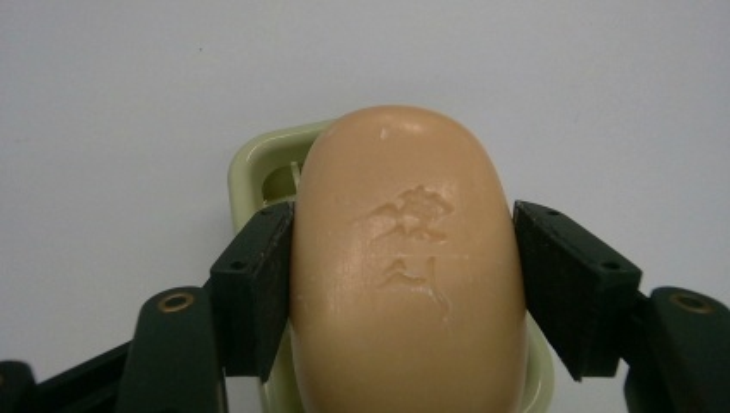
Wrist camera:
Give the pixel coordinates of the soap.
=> column 410, row 258
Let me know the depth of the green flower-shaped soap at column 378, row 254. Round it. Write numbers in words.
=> no green flower-shaped soap in view
